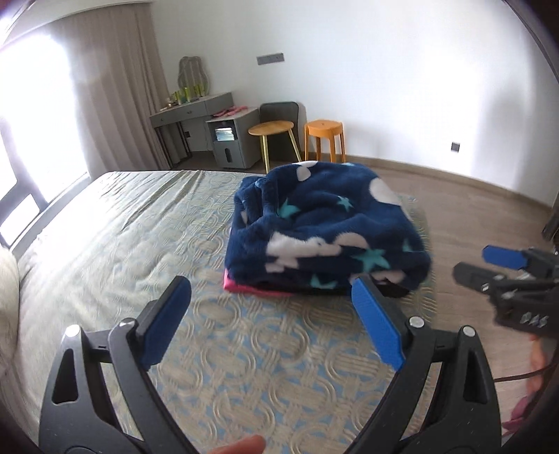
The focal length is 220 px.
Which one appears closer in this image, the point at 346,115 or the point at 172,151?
the point at 346,115

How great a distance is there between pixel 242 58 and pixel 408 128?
6.360ft

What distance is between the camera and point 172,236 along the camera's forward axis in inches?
21.21

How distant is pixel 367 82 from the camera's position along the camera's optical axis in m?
1.578

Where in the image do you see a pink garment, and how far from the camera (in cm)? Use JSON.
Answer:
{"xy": [252, 288], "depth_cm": 36.0}

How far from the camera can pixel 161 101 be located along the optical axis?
2.372m

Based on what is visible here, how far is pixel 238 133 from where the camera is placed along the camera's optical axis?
2016 millimetres

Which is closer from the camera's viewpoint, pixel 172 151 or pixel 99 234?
pixel 99 234

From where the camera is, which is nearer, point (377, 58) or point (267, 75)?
point (377, 58)

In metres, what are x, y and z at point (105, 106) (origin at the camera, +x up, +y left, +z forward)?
(1.406, 1.960, 1.661)

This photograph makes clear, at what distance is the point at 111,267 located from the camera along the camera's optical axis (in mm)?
470

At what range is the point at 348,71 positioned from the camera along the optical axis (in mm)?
1580

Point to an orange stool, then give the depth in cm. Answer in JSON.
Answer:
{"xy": [323, 133], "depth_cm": 169.8}

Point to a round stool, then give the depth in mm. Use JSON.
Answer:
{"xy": [271, 129], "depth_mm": 1918}

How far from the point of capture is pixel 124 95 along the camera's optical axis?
6.095ft

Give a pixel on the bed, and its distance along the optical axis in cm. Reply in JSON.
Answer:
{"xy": [140, 244], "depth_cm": 53.1}

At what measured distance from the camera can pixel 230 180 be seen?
2.486 ft

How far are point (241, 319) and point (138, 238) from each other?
0.424 metres

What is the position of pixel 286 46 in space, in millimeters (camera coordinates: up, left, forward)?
(1825, -155, 1615)

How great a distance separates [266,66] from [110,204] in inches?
81.08

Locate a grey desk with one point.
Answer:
(196, 112)

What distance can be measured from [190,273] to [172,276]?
0.146ft
